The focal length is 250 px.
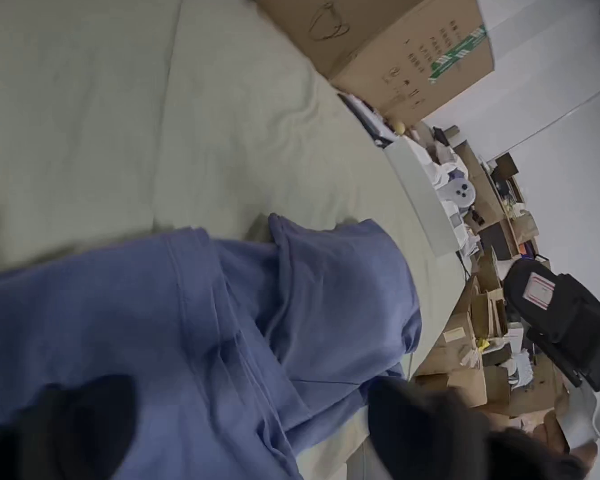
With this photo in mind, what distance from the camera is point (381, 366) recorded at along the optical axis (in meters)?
0.198

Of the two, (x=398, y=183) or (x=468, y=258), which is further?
(x=468, y=258)

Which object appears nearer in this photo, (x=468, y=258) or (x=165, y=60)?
(x=165, y=60)

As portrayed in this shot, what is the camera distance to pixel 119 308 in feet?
0.336

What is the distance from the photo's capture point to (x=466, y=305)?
100.9 cm

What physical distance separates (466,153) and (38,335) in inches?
68.22

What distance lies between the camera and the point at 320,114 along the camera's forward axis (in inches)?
16.11

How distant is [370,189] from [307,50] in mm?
475

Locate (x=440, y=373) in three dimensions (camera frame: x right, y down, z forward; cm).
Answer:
(71.3, 61.4, 102.4)

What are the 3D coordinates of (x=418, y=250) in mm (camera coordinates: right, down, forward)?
(224, 16, 454)

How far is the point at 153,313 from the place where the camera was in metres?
0.114

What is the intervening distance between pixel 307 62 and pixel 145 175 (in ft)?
1.855

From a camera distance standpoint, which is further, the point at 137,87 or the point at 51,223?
the point at 137,87

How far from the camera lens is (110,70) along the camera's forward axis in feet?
0.550

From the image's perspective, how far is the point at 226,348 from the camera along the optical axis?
12.8 centimetres

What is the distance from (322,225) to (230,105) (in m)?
0.171

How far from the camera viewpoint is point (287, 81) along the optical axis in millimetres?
394

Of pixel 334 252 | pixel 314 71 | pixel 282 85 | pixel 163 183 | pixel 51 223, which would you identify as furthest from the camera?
pixel 314 71

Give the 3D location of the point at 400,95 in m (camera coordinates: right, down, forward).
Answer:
(0.330, -0.450, 0.690)

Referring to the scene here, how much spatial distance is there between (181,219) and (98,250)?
6.7cm

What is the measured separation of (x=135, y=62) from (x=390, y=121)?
805mm

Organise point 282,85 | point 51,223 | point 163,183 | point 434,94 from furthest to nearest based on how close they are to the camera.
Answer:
point 434,94
point 282,85
point 163,183
point 51,223

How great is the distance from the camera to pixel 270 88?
33.9 cm
